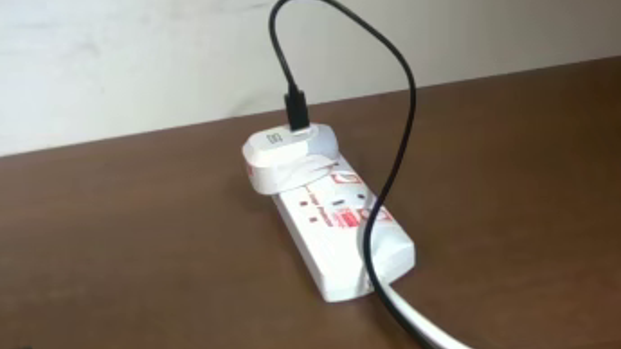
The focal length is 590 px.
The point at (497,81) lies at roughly six hundred forty-one millimetres from the camera.
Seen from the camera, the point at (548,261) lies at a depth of three hundred seventy-eight millimetres.
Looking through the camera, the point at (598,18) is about six hundred forty-five millimetres away.
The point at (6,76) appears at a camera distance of five hundred eighty-five millimetres.
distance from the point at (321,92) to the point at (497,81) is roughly one hundred ninety-six millimetres
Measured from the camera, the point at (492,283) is three hundred sixty-eight millimetres away.
